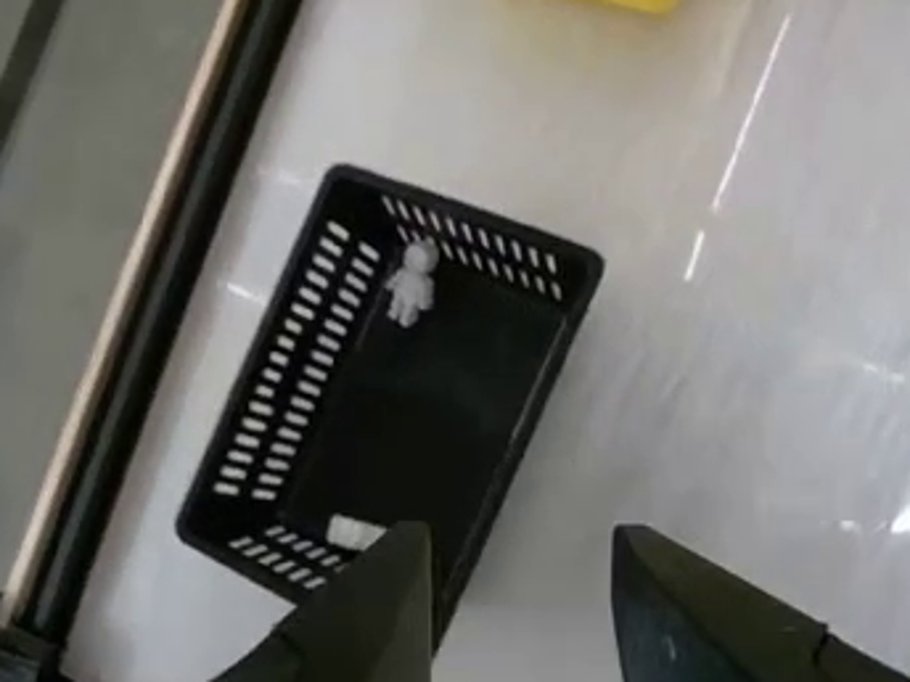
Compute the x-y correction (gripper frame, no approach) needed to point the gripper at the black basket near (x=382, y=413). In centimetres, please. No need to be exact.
left by 4 centimetres; down by 7 centimetres
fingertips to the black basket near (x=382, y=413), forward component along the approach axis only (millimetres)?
about 240 millimetres
